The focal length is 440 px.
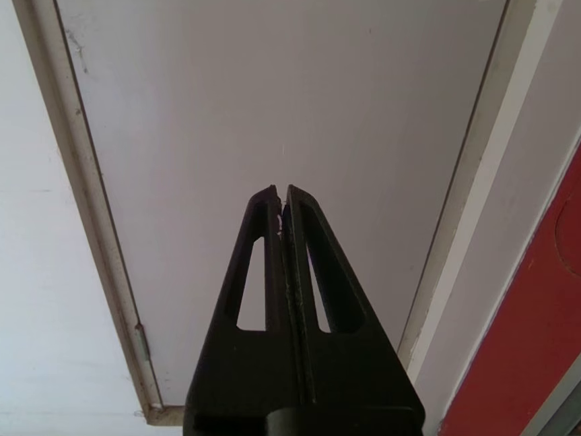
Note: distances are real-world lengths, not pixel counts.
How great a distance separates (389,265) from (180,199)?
0.355m

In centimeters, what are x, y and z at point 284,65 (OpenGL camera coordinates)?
(-1.0, 18.1, -52.3)

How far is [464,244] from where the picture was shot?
688 millimetres

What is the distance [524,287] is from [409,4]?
44.1cm

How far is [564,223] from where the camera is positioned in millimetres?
604

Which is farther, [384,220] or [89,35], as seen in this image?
[384,220]

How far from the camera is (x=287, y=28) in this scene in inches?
19.63

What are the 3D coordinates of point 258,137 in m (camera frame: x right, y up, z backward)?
(-0.045, 0.106, -0.577)

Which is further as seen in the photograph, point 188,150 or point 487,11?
point 188,150

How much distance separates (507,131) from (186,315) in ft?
1.875

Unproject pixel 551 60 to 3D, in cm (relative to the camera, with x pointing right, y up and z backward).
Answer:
(28.1, 17.2, -51.7)

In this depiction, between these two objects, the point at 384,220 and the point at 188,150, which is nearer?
the point at 188,150

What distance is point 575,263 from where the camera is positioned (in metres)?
0.587

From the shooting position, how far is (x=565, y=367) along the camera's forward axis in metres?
0.606

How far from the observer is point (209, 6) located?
1.560 ft

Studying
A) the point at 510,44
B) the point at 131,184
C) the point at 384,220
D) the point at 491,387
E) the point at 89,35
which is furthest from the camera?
the point at 491,387

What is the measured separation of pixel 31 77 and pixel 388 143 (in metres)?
0.445

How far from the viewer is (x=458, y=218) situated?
688 millimetres

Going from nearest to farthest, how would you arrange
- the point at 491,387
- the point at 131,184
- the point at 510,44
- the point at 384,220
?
the point at 510,44, the point at 131,184, the point at 384,220, the point at 491,387

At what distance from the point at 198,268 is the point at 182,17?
386mm

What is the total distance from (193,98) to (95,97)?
0.121 m

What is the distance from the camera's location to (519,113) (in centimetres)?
55.3

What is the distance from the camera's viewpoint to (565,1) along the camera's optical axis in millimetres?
483
